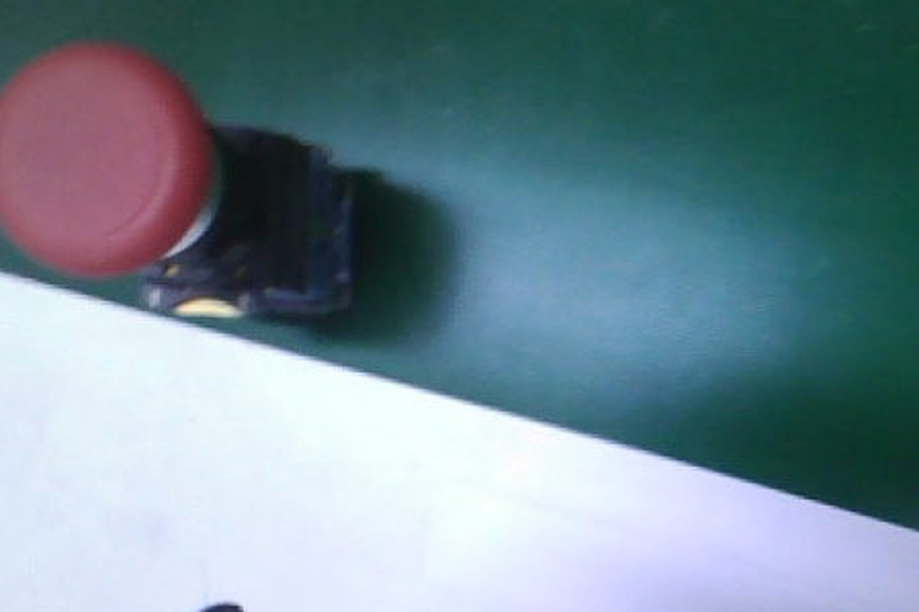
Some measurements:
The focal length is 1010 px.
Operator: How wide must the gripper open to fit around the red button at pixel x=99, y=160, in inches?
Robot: Roughly 1.6 in.
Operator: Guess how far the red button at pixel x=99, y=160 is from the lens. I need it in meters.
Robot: 0.177 m or so.
